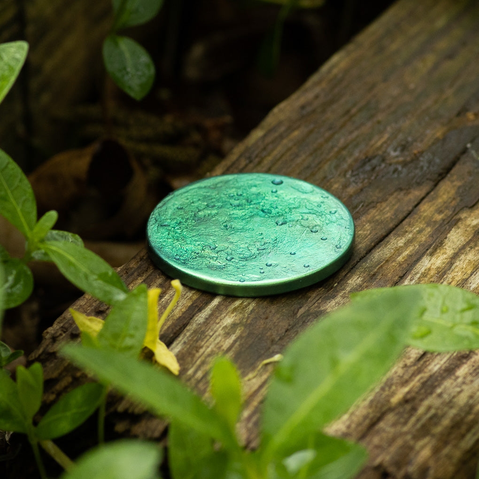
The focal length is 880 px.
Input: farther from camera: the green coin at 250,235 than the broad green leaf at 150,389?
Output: Yes.
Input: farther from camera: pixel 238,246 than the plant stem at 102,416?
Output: Yes.
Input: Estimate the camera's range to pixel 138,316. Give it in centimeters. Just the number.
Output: 15.6
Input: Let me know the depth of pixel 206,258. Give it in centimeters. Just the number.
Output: 19.2
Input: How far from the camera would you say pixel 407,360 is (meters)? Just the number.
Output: 0.173
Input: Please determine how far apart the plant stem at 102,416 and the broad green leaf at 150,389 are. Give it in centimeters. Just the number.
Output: 3.0
